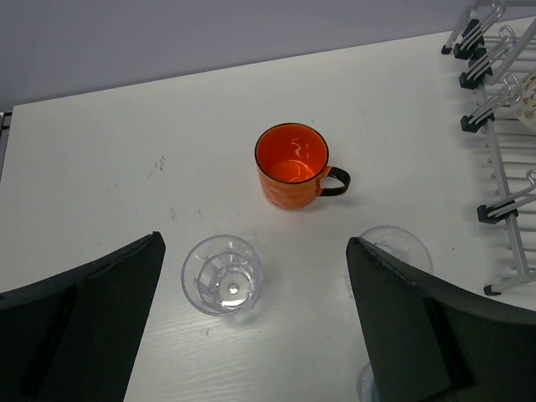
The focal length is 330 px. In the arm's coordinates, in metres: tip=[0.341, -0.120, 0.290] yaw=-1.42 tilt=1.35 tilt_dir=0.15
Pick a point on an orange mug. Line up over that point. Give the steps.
Orange mug: pixel (291, 150)
Spot straight below the gripper: (268, 320)
Error right in the image ~ 0.031 m
Error up in the image ~ 0.216 m
Image right, in the arm's axes = (cos(yaw), sin(yaw)) = (cos(-1.42), sin(-1.42)) = (0.150, -0.989)
Image up, in the arm's axes = (-sin(yaw), cos(yaw)) = (0.989, 0.150)
Move = error right * image right + error up * image up = 0.031 * (0.150, -0.989) + 0.216 * (0.989, 0.150) = (0.218, 0.002) m
New position = tip + move = (0.341, -0.120) + (0.218, 0.002) = (0.559, -0.118) m
Distance to move = sqrt(0.218**2 + 0.002**2) = 0.218 m
Lined up before moving (within 0.02 m)? 0.218 >= 0.02, so no
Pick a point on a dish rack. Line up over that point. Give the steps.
Dish rack: pixel (501, 59)
Spot straight below the gripper: (268, 320)
Error right in the image ~ 0.298 m
Error up in the image ~ 0.301 m
Image right, in the arm's axes = (cos(yaw), sin(yaw)) = (cos(-1.42), sin(-1.42)) = (0.150, -0.989)
Image up, in the arm's axes = (-sin(yaw), cos(yaw)) = (0.989, 0.150)
Move = error right * image right + error up * image up = 0.298 * (0.150, -0.989) + 0.301 * (0.989, 0.150) = (0.342, -0.250) m
New position = tip + move = (0.341, -0.120) + (0.342, -0.250) = (0.683, -0.370) m
Distance to move = sqrt(0.342**2 + (-0.250)**2) = 0.424 m
Lined up before moving (within 0.02 m)? 0.424 >= 0.02, so no
